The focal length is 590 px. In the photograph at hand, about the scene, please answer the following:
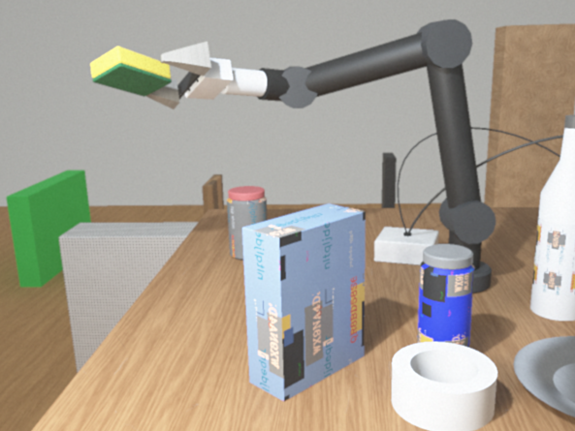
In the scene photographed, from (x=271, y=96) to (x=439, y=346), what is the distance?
1.671 feet

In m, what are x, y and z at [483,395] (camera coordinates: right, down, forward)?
(0.208, 0.192, 0.624)

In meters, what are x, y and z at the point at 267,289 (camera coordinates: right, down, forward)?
(-0.023, 0.084, 0.672)

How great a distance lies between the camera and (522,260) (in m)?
1.142

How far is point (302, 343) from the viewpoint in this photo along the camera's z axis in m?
0.696

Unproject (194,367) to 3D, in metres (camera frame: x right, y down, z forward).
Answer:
(-0.123, 0.201, 0.775)

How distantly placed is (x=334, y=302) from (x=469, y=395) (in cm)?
19.1

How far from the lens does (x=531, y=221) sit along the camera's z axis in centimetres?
140.0

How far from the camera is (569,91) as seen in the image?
2251mm

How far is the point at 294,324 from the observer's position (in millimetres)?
680

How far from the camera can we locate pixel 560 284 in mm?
868

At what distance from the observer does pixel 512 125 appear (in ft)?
7.542

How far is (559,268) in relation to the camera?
863mm

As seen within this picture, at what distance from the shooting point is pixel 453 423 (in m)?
0.623

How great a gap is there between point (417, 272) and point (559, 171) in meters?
0.331
